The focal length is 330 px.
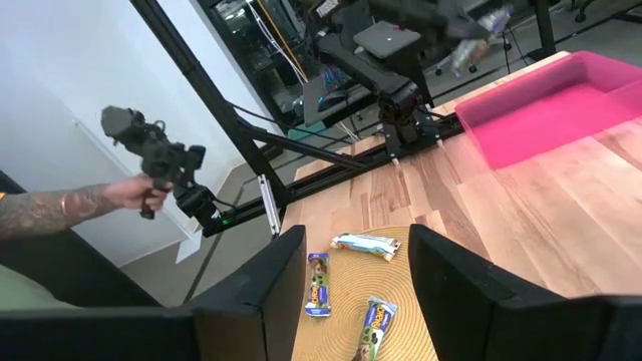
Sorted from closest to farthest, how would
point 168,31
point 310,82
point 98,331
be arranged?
point 98,331 < point 168,31 < point 310,82

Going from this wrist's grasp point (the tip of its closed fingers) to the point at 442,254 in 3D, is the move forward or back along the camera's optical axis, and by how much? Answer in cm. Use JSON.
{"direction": "back", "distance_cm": 2.9}

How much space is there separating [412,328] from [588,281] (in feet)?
0.684

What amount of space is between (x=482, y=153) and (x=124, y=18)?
3371mm

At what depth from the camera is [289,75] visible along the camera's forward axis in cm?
379.8

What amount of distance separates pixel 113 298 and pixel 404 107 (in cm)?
188.4

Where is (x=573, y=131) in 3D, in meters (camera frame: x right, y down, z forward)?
(0.408, -0.079, 0.533)

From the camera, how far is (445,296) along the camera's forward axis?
0.251 feet

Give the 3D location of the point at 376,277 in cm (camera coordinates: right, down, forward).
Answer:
(8.0, 15.7, 51.9)

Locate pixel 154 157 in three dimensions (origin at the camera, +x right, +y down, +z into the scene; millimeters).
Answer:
(-367, -46, 690)

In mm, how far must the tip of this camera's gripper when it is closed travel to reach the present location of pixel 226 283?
53

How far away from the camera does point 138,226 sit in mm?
3199

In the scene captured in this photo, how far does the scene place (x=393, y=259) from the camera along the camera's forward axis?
53.2cm

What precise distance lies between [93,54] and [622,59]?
3888 mm

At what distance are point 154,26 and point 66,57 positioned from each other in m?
2.627

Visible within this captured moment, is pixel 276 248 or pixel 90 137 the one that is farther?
pixel 90 137

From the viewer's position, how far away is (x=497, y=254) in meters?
0.448

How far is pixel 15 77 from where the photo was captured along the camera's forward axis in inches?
91.57

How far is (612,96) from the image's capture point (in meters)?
0.496

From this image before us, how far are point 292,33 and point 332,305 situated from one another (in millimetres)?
3549

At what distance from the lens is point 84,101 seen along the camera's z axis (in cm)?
260.0

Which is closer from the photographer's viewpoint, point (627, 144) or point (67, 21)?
point (627, 144)

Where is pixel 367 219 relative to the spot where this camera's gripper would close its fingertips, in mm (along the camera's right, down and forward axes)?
(72, 62, 546)

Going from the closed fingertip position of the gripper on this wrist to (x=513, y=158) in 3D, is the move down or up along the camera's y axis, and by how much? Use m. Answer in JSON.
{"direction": "up", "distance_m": 0.054}

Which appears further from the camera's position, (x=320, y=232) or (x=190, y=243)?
(x=190, y=243)

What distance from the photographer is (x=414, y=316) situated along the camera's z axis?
0.433 meters

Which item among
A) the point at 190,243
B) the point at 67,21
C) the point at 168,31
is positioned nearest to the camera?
the point at 168,31
